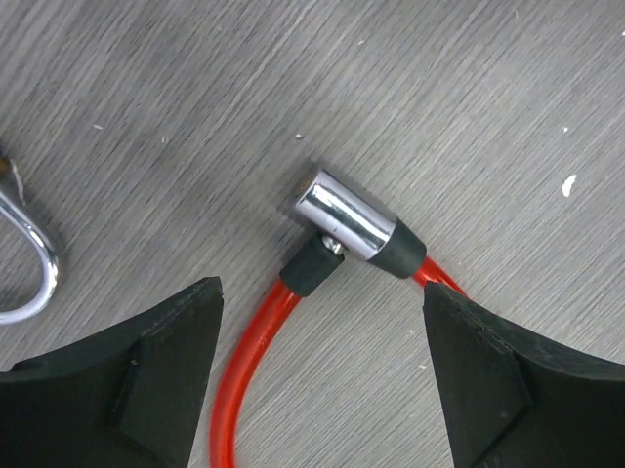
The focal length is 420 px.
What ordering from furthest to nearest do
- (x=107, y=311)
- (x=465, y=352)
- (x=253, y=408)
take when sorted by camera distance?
1. (x=253, y=408)
2. (x=107, y=311)
3. (x=465, y=352)

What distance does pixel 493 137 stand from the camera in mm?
185

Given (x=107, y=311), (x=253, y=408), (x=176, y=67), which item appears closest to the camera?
(x=176, y=67)

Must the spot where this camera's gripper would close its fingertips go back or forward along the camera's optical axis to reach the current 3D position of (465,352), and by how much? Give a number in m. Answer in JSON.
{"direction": "back", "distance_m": 0.045}

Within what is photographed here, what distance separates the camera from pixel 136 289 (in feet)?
0.63

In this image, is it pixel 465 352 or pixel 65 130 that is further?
pixel 65 130

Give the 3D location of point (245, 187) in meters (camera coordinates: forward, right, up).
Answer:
(0.182, -0.028, 0.020)

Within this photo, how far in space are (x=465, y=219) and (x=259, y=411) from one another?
0.14 m

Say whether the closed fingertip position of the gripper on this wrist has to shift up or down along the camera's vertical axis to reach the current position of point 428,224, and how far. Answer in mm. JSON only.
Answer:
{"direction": "up", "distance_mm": 23}

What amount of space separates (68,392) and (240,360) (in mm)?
140

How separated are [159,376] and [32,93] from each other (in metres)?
0.13

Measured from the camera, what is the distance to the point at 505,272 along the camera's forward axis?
0.21 meters

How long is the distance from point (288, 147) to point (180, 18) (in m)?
0.06

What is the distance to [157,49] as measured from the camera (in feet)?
0.53

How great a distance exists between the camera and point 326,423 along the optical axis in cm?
22.9

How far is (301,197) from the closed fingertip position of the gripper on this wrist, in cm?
3.7

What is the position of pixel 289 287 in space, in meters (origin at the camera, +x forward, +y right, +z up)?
(0.182, -0.010, -0.023)

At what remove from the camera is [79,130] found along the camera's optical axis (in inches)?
6.61

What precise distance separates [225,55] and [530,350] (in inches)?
5.74

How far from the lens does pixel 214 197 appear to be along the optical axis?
0.597 ft

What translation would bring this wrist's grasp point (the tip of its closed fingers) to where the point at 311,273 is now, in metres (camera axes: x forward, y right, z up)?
(0.031, -0.003, 0.002)

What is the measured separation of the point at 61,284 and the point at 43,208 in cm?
3.5

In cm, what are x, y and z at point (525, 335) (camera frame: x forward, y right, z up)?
(9.0, 4.7, -2.2)

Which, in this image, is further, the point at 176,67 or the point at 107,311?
the point at 107,311

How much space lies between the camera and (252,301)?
200 mm

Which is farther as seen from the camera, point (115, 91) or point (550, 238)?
point (550, 238)

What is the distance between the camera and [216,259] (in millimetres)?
191
